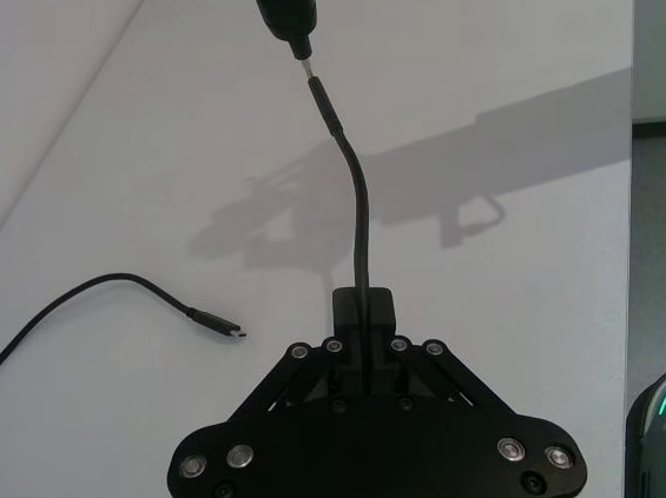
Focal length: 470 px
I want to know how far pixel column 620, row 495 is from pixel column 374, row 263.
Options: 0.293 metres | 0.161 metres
0.161 metres
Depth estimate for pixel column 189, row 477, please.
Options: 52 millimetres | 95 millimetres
95 millimetres
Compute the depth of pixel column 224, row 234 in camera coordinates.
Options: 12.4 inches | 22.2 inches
12.4 inches
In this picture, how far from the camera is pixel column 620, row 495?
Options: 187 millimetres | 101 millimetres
187 millimetres
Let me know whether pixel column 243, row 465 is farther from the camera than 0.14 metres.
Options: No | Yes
No
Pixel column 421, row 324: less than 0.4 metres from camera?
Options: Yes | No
Yes
